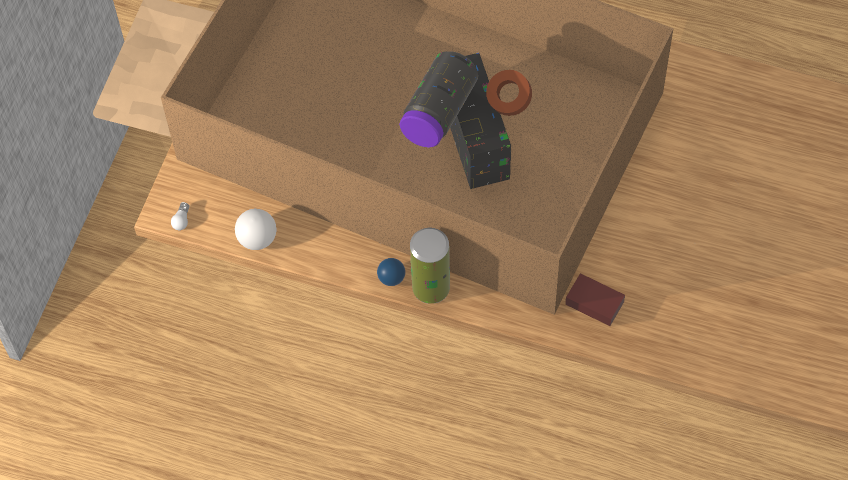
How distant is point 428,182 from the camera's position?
9.348 feet

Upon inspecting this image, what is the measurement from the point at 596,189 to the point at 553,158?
0.205m

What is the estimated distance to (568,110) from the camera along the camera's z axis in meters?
2.901

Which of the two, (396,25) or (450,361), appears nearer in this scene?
(396,25)

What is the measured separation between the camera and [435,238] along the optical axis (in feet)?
8.720

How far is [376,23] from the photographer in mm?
2980

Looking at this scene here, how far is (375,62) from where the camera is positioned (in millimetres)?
2948

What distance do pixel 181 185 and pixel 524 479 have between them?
2.805 feet

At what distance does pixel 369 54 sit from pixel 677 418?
88.7cm

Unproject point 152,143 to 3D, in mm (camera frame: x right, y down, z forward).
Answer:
(-503, -179, 3660)

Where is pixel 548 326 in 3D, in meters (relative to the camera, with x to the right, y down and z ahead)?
(0.173, 0.120, 2.741)

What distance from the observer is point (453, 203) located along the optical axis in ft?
9.292

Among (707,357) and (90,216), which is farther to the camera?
(90,216)

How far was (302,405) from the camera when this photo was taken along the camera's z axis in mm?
3407

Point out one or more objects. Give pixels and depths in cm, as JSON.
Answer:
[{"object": "ball", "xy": [255, 229], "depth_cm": 276.0}, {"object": "can", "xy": [430, 265], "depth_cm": 265.3}]

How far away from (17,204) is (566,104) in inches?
37.43

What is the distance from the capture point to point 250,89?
2930 millimetres

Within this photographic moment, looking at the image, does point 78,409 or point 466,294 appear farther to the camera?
point 78,409
